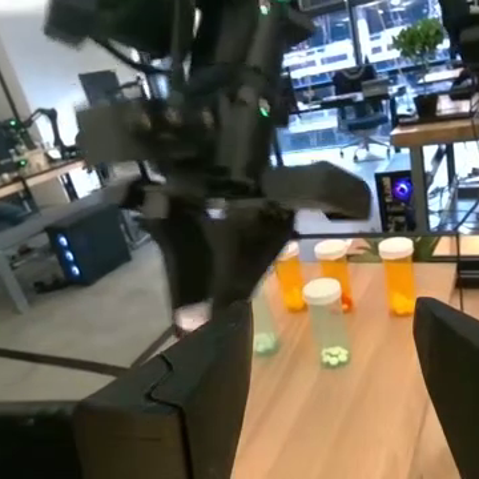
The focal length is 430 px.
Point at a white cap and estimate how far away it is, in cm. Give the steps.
Pixel: (322, 290)
Opposite edges: (302, 291), (339, 291)
Size in the image = 339 - 302 = 37 px
True size ≈ 2.6 cm
Distance = focal length · true size / size in the image = 430 · 2.6 / 37 = 30.2 cm
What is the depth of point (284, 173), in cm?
20.2
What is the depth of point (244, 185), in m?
0.238
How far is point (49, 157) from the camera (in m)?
3.518
